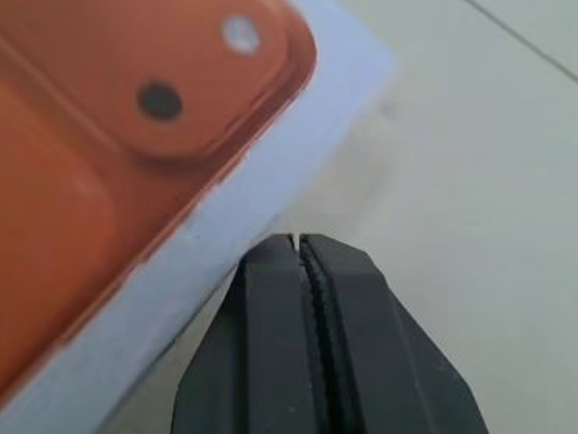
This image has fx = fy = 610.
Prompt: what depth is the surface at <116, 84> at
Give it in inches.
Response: 3.6 inches

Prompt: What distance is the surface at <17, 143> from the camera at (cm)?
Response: 8.5 centimetres

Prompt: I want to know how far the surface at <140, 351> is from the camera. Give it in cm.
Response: 7.9 centimetres

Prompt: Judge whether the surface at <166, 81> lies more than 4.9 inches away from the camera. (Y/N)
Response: N

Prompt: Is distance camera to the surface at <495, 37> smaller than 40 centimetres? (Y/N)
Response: Y

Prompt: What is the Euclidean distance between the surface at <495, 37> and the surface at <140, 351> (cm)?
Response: 16.7 centimetres

